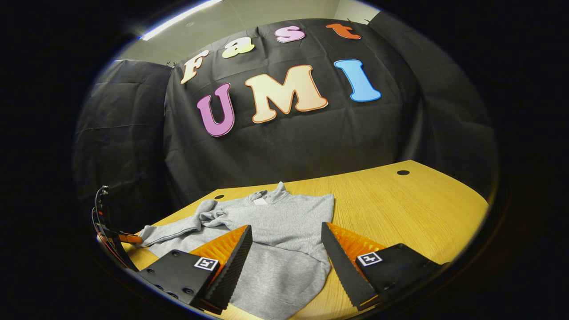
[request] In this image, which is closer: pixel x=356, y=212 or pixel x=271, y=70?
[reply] Should be pixel x=356, y=212.
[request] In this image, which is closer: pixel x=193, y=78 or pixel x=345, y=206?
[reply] Should be pixel x=345, y=206.
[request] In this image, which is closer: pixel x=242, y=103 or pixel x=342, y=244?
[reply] Should be pixel x=342, y=244.
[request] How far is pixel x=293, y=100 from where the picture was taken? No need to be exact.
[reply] It's 623 millimeters away.
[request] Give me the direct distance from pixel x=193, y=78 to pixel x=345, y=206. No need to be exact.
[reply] The distance is about 1233 millimeters.
